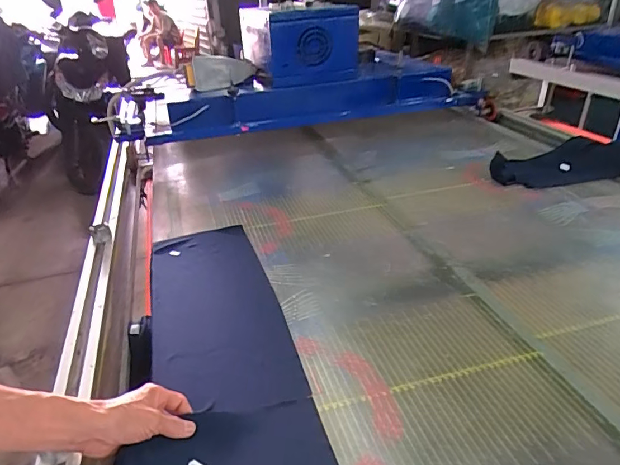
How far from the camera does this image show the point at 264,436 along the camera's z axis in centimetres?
52.9

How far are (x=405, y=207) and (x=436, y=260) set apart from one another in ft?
0.871

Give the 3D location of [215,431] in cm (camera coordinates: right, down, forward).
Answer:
(-11.3, 23.7, 52.2)

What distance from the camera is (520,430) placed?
1.790ft

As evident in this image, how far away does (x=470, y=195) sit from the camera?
1128 millimetres

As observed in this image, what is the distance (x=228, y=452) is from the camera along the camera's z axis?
0.503m

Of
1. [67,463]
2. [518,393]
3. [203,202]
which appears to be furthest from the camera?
[203,202]

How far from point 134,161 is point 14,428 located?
103.9cm

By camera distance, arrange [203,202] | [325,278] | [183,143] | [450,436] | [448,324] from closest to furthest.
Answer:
[450,436], [448,324], [325,278], [203,202], [183,143]

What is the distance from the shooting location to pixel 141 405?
0.489 m

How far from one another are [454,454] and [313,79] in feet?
4.693

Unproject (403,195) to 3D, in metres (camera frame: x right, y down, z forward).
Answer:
(0.229, -0.091, 1.120)

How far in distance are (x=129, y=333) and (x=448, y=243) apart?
0.625 m

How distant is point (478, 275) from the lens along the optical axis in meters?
0.819

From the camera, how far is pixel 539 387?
23.76 inches

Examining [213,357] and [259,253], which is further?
[259,253]

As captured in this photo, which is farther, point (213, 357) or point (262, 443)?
point (213, 357)

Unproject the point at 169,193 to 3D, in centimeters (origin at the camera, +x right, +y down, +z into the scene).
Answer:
(-39.0, -10.9, 120.8)

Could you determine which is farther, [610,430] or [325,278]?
[325,278]

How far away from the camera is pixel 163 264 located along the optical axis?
89.7cm

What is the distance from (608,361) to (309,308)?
424 mm

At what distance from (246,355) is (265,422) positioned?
0.123m

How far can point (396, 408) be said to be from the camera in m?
0.570
